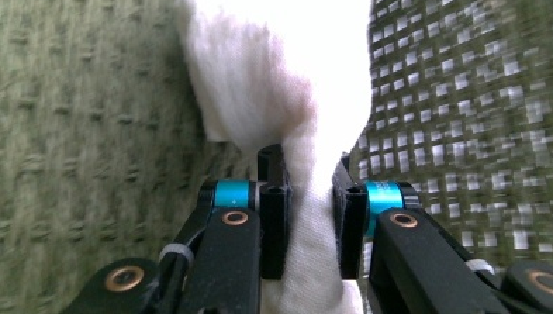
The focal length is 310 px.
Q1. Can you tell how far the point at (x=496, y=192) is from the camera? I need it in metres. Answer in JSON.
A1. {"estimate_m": 0.136}

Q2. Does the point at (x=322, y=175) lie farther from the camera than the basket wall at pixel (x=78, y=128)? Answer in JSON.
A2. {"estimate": false}

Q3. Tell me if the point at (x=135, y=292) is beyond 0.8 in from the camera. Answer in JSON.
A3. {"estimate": true}

